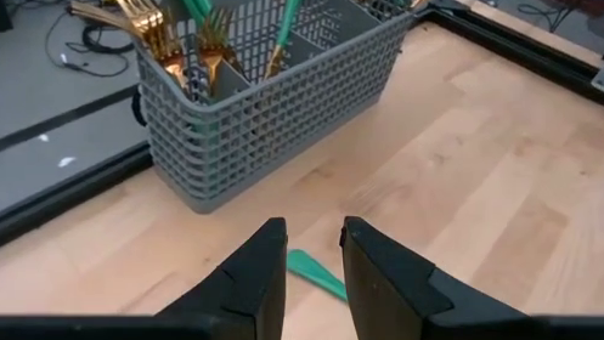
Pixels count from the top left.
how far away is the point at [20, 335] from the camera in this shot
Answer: Maybe 32 millimetres.
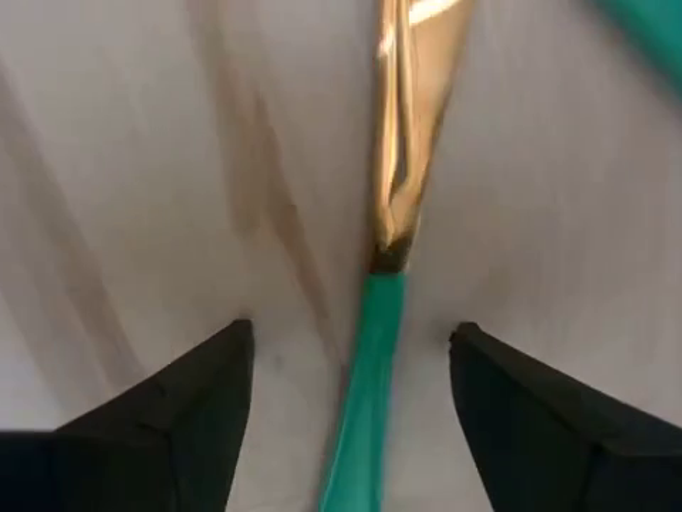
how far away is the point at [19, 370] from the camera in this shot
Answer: Maybe 106 millimetres.
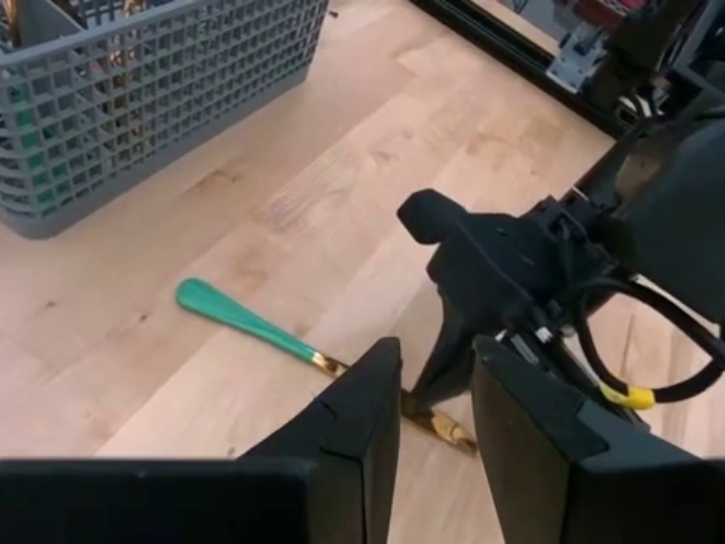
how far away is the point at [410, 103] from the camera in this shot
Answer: Maybe 533 millimetres.
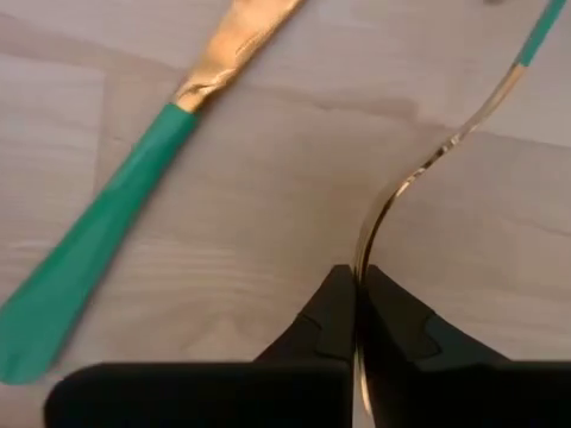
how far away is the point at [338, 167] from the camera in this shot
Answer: Maybe 112 millimetres.
